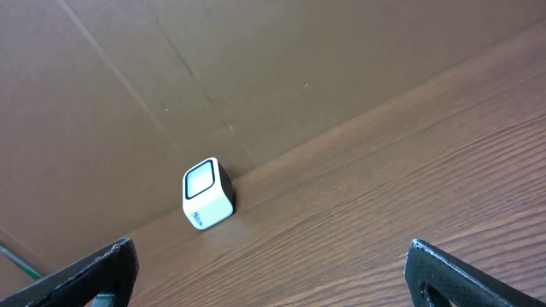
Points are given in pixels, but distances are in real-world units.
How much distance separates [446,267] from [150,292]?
1.694 feet

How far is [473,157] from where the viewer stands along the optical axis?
340mm

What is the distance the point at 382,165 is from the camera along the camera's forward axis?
42.3cm

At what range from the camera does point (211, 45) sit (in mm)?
561

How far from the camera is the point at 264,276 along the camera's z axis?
1.184 ft

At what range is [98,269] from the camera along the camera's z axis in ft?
0.24

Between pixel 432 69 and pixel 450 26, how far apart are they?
0.272ft

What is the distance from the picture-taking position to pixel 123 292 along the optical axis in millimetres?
86

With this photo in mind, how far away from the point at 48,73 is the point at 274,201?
1.868 ft

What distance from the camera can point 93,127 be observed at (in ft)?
2.15

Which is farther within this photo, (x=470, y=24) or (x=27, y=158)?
(x=27, y=158)

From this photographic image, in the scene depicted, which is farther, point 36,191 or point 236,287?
point 36,191

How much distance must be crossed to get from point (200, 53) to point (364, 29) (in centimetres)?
33.2

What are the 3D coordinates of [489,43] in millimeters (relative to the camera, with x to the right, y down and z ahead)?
(427, -214, 535)

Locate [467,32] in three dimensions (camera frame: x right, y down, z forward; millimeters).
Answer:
(381, -231, 529)

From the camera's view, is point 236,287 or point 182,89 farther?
point 182,89

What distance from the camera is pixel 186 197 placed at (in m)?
0.55
